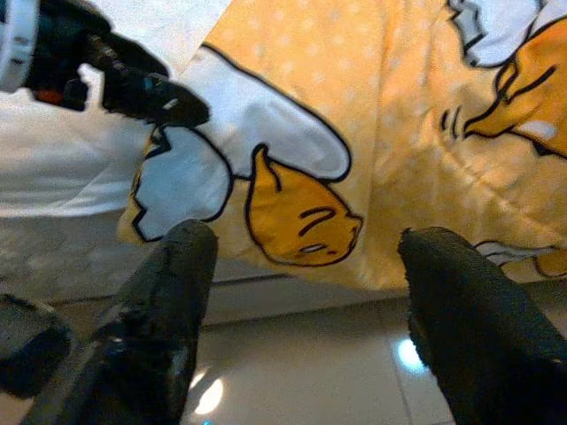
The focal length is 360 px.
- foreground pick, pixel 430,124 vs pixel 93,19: Pixel 93,19.
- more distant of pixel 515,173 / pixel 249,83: Pixel 515,173.
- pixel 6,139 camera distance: 31 cm.
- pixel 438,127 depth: 35 cm.
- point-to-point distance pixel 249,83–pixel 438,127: 19 cm.
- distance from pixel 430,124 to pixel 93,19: 29 cm.
